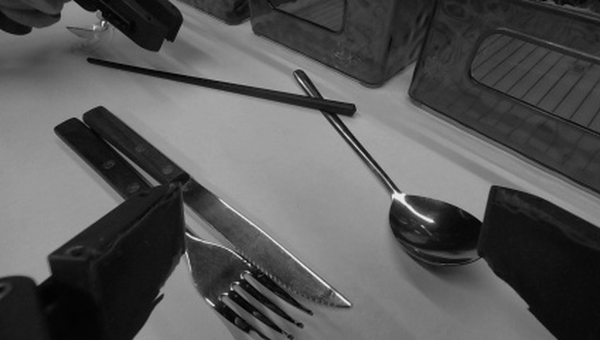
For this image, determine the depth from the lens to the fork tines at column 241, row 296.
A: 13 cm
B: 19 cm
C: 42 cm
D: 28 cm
A
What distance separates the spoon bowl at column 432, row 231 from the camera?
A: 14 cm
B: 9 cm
A
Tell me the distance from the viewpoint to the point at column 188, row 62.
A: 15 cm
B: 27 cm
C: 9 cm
B
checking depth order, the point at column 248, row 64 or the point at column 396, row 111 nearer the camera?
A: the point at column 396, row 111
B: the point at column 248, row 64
A
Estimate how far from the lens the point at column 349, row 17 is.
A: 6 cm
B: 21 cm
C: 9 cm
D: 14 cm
B
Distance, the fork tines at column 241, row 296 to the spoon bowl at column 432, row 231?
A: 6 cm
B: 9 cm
B
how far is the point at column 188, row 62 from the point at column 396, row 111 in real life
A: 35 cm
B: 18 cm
B
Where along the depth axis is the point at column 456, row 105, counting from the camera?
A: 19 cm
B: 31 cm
A
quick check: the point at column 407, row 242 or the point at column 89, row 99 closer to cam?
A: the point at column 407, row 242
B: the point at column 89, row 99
A
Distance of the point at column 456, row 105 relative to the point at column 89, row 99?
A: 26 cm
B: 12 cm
A
